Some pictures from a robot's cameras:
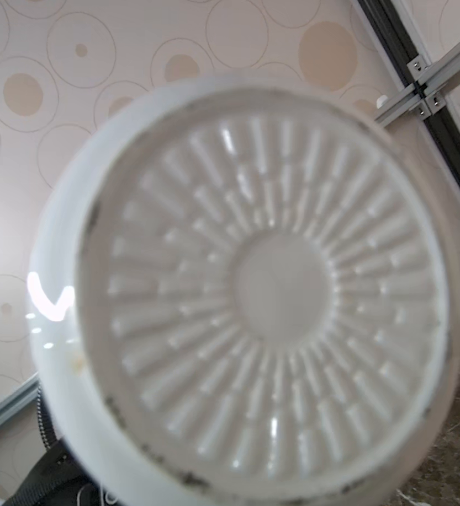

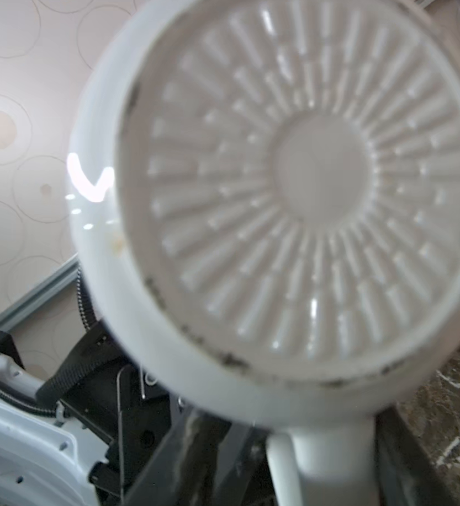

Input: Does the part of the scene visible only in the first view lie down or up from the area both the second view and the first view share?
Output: up
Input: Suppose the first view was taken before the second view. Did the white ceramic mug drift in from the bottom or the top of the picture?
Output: the bottom
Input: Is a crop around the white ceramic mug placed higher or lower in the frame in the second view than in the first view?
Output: higher
